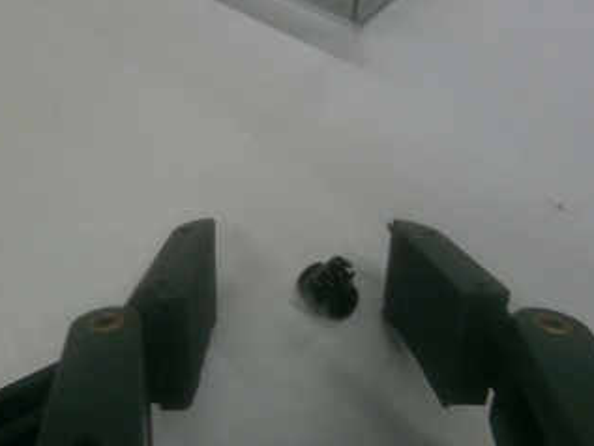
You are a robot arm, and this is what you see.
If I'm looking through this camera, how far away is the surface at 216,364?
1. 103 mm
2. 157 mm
1
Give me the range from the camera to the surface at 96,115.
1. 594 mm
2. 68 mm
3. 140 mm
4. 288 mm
3
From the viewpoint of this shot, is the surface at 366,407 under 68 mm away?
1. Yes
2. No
2
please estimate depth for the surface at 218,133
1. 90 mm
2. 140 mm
2
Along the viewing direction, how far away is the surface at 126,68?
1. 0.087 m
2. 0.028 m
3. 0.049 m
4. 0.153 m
4
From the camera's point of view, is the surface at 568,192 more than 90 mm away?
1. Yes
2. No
1
